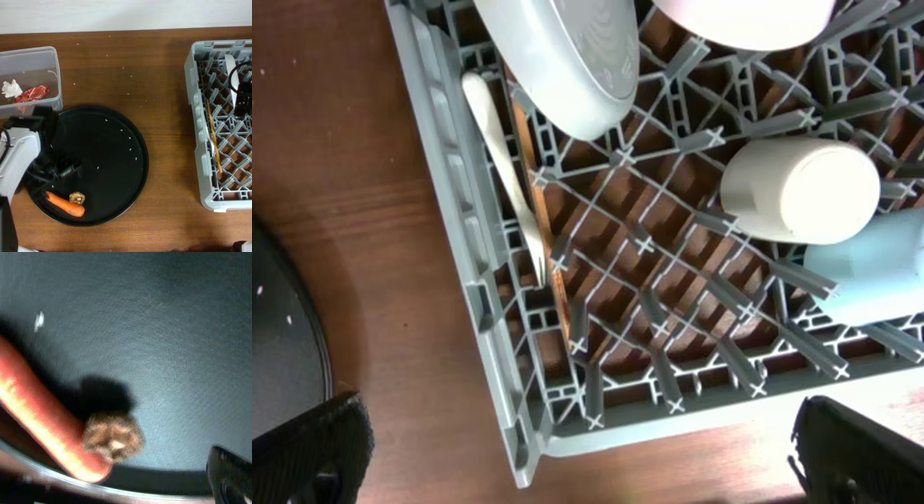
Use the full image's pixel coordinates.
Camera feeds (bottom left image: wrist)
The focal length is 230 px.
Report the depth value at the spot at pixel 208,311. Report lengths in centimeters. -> About 11.7 cm.
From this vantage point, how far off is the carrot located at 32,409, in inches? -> About 4.9 in.
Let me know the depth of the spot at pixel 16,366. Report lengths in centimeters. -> About 11.2 cm.
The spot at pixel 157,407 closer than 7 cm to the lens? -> No.
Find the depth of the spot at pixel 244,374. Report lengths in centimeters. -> About 14.8 cm.
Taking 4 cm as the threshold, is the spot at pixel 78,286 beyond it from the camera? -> Yes.
